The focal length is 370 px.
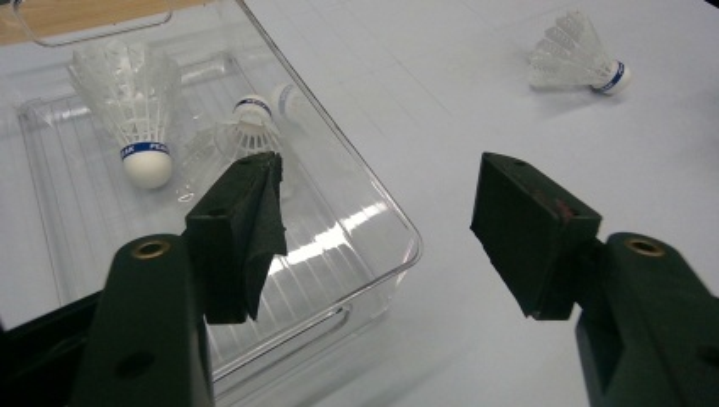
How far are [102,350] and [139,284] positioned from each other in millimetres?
14

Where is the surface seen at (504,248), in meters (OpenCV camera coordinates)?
(0.039, 0.012, 0.100)

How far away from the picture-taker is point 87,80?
0.349 metres

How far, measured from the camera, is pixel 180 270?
6.9 cm

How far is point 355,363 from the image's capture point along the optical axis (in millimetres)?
271

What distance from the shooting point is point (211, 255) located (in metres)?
0.079

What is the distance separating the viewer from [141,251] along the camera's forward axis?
0.243 ft

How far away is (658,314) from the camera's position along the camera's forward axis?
0.060 m

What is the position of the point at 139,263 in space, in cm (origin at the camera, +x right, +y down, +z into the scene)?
(-4.2, 1.1, 7.0)

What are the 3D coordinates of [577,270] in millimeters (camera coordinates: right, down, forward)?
(50, 15, 84)

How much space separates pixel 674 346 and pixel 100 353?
3.30 inches

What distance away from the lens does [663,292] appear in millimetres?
64

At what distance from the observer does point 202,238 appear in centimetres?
7.7

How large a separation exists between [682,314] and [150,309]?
0.087 metres

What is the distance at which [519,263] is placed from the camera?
94mm
